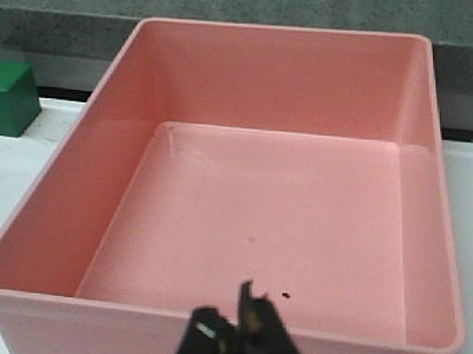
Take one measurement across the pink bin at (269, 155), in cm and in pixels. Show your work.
Physical size ≈ 23.5 cm
Opposite edges: (30, 189), (453, 252)
Size in the image = √((453 − 30)² + (252 − 189)²) = 428 px
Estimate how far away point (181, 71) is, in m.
0.59
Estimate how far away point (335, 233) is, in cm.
50.3
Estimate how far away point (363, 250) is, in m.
0.49
